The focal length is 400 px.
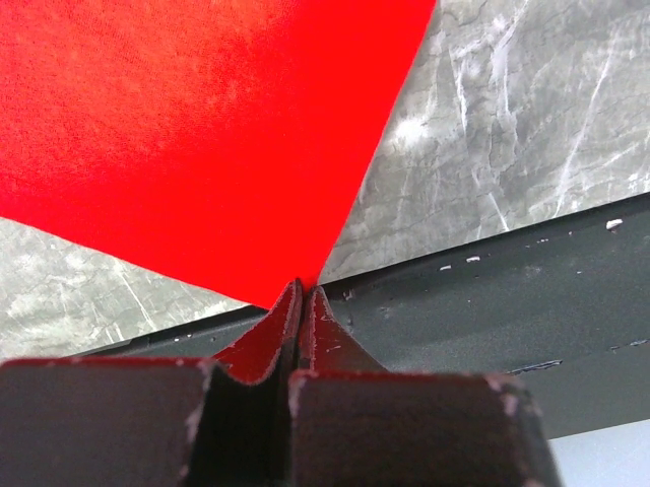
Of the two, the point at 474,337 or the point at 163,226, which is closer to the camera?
the point at 163,226

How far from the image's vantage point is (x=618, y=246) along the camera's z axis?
0.152 metres

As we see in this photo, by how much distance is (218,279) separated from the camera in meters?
0.163

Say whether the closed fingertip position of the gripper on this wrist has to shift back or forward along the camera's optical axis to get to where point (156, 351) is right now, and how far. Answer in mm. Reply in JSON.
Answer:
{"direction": "forward", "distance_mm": 33}

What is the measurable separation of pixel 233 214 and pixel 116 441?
123 millimetres

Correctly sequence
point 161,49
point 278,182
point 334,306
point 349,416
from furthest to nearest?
point 334,306, point 278,182, point 161,49, point 349,416

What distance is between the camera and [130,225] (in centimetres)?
15.1

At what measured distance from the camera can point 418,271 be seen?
6.30 inches

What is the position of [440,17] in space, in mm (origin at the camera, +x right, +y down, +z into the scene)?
(35, -68, 118)

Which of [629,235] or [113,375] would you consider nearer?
[113,375]

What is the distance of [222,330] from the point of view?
0.175 meters

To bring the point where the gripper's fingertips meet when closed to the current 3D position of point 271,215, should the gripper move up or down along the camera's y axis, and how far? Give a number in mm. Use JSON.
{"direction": "up", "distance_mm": 29}

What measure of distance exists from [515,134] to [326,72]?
0.067 meters

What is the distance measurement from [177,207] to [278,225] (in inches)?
1.50

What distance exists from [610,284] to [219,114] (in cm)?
16.4

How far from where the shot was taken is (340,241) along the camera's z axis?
0.155m

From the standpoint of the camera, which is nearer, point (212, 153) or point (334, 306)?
point (212, 153)

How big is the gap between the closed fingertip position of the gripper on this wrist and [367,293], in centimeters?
2.9

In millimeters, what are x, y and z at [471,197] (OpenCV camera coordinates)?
(54, -18, 145)

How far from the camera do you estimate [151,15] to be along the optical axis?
0.116 meters

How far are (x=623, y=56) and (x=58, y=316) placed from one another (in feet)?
0.771

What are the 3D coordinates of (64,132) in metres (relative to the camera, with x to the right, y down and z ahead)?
(-0.088, -0.039, 0.134)

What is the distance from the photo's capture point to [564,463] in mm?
212

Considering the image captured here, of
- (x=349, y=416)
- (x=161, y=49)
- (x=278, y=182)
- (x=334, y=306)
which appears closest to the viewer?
(x=349, y=416)

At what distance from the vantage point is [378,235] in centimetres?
15.3

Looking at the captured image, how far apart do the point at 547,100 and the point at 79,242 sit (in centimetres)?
17.8

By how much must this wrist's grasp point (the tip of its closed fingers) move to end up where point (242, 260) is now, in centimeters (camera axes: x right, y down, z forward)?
(-2.6, -1.2, 0.9)
